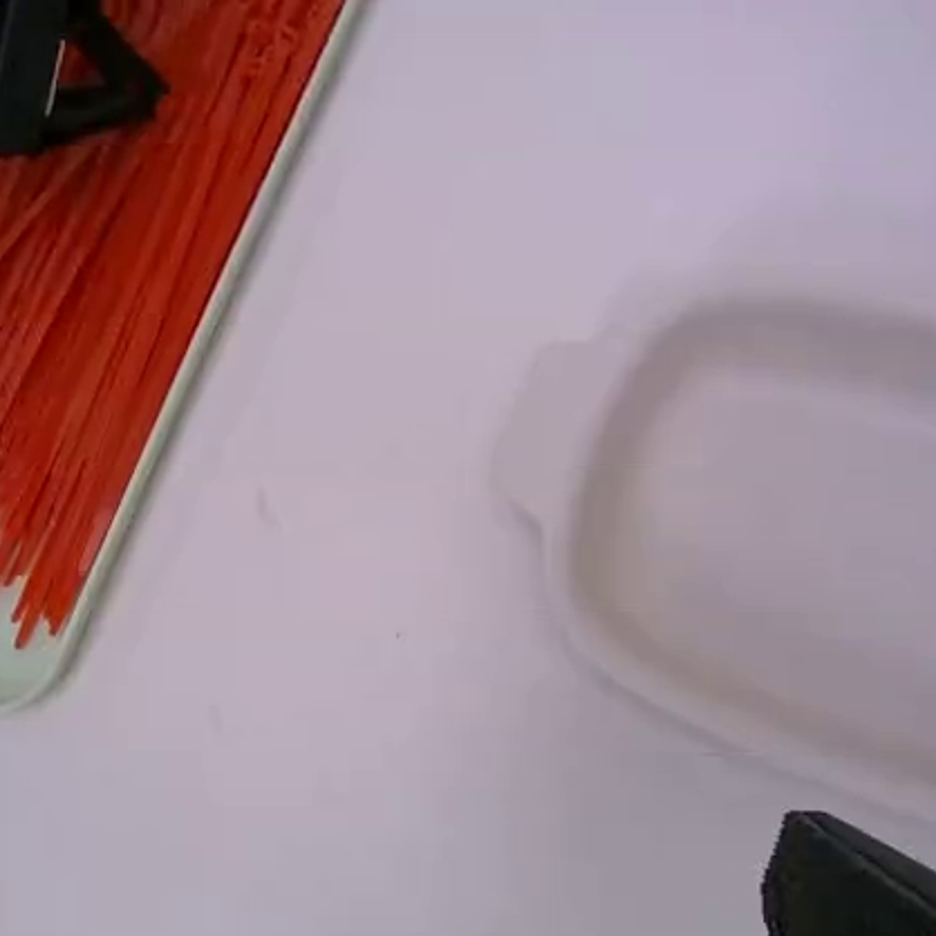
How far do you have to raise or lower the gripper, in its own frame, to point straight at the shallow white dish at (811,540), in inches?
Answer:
The gripper should go 2.2 inches down.
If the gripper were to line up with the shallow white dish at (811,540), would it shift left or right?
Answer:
Easy: right.
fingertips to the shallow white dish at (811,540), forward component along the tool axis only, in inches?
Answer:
Close to 7.8 inches.
